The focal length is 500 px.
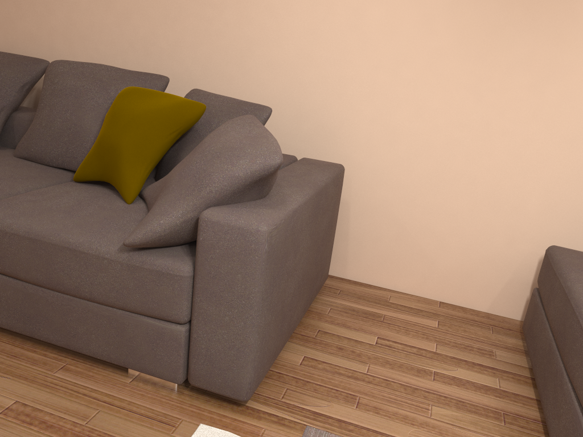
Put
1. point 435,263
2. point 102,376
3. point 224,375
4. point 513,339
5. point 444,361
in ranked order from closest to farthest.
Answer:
point 224,375 → point 102,376 → point 444,361 → point 513,339 → point 435,263

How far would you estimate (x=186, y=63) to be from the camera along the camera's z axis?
3116 millimetres

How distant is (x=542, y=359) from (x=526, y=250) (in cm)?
78

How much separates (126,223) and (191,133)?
0.63 meters

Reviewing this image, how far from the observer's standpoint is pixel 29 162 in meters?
2.76

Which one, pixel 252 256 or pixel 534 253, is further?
pixel 534 253

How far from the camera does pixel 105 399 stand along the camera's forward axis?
73.8 inches

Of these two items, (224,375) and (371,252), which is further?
(371,252)

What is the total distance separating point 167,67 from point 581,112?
2.36 m

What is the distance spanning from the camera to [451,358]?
2.43m

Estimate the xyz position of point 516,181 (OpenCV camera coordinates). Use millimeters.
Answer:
(1210, -201, 2720)

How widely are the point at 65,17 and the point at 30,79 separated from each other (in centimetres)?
56

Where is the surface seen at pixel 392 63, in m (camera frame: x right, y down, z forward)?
(0.55, -0.85, 2.75)

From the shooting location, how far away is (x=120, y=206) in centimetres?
218

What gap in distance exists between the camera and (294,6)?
283cm

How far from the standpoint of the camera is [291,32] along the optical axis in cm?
287

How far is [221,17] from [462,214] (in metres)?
1.81

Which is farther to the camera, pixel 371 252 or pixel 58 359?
pixel 371 252

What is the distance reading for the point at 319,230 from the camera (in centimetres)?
242

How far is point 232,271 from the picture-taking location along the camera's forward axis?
5.62ft

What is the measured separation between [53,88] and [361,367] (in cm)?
215

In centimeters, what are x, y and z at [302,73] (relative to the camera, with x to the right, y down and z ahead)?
(6, -84, 292)

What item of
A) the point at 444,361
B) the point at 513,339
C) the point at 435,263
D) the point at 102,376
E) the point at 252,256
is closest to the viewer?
the point at 252,256
